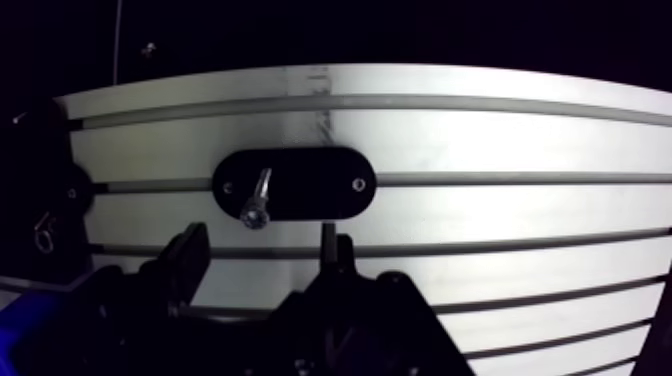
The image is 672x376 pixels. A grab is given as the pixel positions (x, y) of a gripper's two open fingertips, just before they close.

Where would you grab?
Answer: [[258, 141], [262, 246]]

